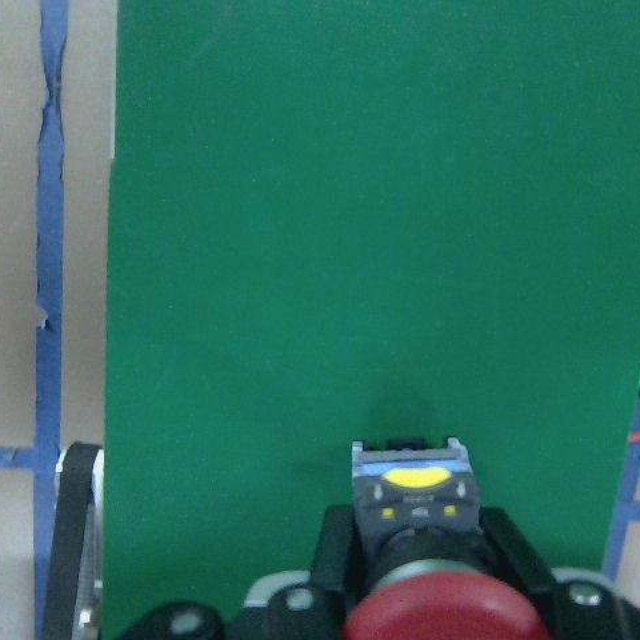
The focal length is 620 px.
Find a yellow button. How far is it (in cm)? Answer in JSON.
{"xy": [411, 479], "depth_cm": 13.8}
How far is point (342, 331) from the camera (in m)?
0.164
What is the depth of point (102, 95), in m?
0.223
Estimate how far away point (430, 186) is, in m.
0.156
